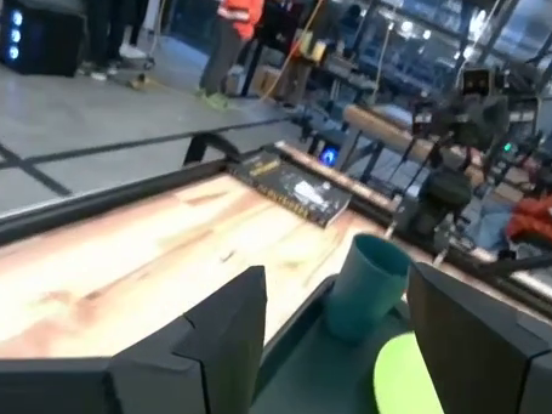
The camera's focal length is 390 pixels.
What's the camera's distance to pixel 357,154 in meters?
About 2.70m.
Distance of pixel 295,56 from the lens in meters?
Approximately 4.19m.
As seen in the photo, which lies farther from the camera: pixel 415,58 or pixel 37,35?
The more distant is pixel 415,58.
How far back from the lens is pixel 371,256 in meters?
Roughly 0.43m.
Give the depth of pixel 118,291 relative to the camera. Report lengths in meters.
Close to 0.38m.
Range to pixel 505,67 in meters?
0.61m.
